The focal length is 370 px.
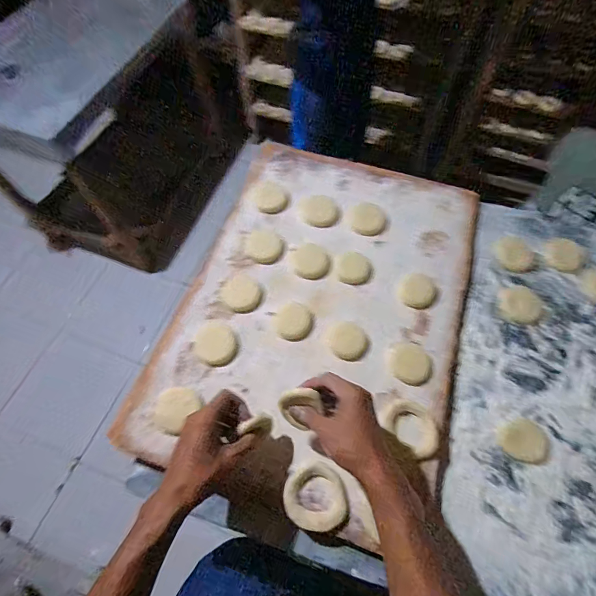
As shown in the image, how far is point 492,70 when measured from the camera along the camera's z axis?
138.4 cm

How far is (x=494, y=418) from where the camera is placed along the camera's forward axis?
0.519 meters

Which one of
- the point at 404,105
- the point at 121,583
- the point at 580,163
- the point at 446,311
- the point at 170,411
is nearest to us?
the point at 121,583

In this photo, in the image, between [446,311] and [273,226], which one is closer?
[446,311]

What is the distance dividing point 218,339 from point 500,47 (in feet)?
4.991

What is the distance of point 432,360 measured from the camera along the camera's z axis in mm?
537

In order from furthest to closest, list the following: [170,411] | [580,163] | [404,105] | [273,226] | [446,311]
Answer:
1. [404,105]
2. [580,163]
3. [273,226]
4. [446,311]
5. [170,411]

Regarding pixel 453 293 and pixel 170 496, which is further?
pixel 453 293

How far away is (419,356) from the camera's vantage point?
0.538m

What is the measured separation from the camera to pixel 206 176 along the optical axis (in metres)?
0.657

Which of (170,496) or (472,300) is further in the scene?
(472,300)

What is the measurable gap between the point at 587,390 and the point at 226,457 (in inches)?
20.45

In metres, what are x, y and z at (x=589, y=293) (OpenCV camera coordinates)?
(0.481, -0.008, 0.603)

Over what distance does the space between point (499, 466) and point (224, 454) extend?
36.8 centimetres

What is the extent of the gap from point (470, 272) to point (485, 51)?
1220 millimetres

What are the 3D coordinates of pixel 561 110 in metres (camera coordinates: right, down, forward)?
(0.947, -0.676, 1.314)

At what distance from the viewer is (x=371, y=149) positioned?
1640mm

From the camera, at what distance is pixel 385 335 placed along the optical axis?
0.555 m

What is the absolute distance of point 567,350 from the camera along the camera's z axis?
1.845 ft

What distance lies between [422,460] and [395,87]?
1.492 meters

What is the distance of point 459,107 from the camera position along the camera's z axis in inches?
59.11

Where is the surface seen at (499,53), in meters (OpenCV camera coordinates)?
(0.742, -0.901, 1.346)

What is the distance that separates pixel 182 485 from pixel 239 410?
3.84 inches
